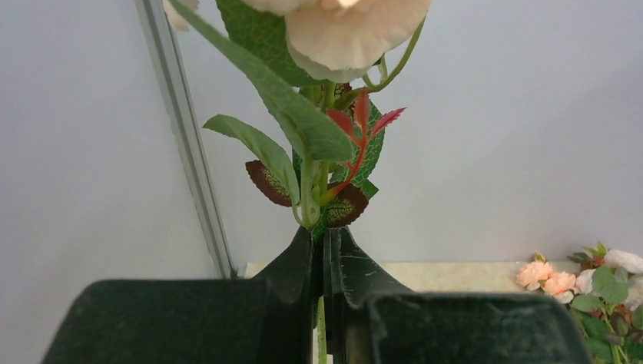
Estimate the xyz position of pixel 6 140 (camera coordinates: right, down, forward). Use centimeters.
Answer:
(-23.5, -3.1, 24.7)

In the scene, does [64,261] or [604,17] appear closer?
[64,261]

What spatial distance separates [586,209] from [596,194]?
38mm

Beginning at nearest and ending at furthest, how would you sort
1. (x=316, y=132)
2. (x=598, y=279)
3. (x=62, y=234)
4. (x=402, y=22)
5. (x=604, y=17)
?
(x=402, y=22) → (x=316, y=132) → (x=62, y=234) → (x=604, y=17) → (x=598, y=279)

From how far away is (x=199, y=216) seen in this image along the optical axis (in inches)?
24.64

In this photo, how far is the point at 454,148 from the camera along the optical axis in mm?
576

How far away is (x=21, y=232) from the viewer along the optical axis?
260 mm

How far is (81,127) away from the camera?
1.057ft

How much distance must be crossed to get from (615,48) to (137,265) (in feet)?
2.42

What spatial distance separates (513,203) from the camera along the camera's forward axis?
0.65 metres

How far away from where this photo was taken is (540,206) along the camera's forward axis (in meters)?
0.65

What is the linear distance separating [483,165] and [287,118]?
58.9 cm

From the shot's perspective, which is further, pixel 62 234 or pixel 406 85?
pixel 406 85

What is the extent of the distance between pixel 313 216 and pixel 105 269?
0.34 metres

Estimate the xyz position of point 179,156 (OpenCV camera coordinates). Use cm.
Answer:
(-23.2, -4.2, 54.3)

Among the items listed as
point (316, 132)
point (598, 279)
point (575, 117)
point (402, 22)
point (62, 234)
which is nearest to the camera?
point (402, 22)

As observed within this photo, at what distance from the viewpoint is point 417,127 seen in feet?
1.82

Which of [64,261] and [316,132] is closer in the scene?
[316,132]

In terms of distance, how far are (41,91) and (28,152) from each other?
54 mm

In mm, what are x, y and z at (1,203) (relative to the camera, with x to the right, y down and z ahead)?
(-234, 15, 243)

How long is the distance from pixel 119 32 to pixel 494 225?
0.71 metres

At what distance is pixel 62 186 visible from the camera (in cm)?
29.9

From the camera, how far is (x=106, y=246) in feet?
1.18
